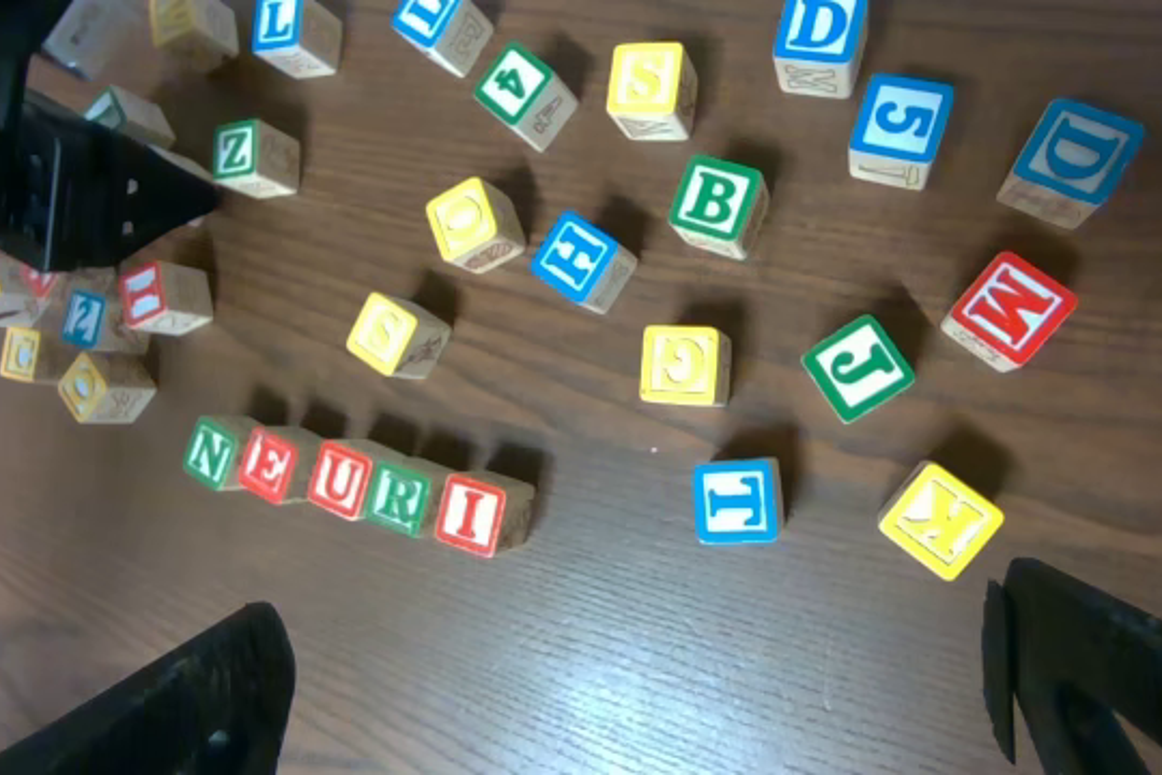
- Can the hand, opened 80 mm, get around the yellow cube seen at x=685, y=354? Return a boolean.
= True
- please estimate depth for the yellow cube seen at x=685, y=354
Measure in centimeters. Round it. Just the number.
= 27
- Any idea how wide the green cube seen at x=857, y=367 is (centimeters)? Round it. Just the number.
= 3
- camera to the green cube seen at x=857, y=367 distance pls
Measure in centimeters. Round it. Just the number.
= 25
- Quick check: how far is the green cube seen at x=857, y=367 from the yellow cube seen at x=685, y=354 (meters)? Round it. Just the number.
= 0.06
